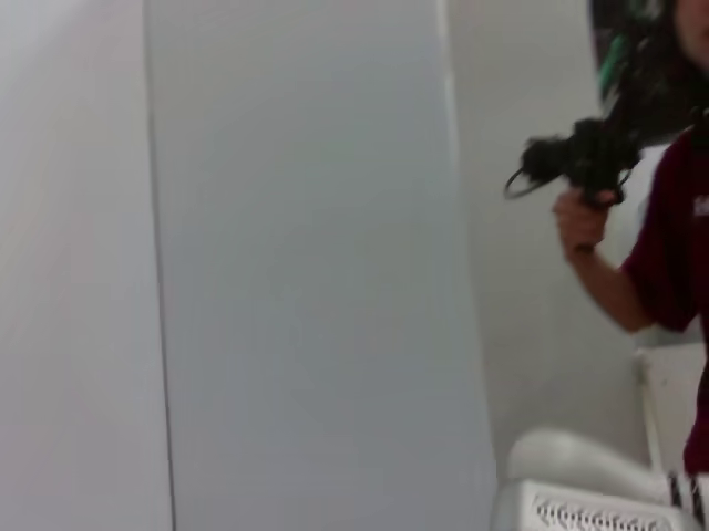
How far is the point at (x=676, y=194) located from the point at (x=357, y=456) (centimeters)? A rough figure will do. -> About 63 centimeters
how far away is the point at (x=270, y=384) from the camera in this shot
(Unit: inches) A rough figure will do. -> About 32 inches
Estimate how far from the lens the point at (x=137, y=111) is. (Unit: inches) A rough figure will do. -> About 33 inches
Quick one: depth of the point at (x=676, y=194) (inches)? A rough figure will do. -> About 40 inches
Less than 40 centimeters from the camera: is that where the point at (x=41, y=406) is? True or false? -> False
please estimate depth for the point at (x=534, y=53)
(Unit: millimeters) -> About 1705 millimeters
